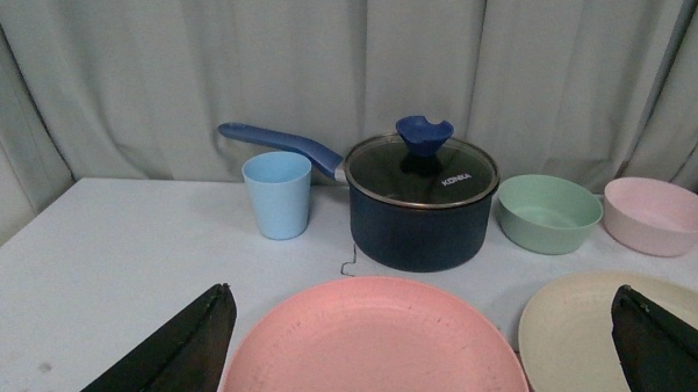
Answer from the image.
Please tell me the depth of the pink plate seen at (365, 369) as seen from the camera. Measure in inches.
15.2
Sideways, where's the blue cup compared to the fingertips, in inches? Positive means left.
4.0
how far should the hand go to the side and up or down to be in front of the pink plate seen at (365, 369)
Measure in inches. Count left and up as positive.
(0.5, -9.9)
Where does the cream-beige plate seen at (566, 346) sit laterally compared with the fingertips, in inches? Use signs: + is left.
-6.4
